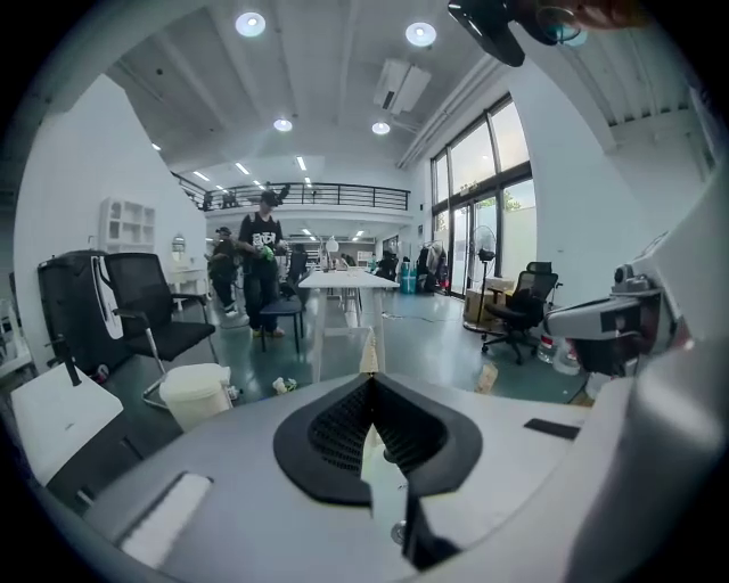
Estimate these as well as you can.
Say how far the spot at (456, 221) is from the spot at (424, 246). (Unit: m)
~1.15m

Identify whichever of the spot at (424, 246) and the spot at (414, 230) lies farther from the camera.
the spot at (414, 230)

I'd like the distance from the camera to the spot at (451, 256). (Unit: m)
~4.27m

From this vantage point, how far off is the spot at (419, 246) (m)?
~5.27m

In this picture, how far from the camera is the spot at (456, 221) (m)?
~4.06m

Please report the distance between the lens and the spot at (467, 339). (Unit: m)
~1.87m

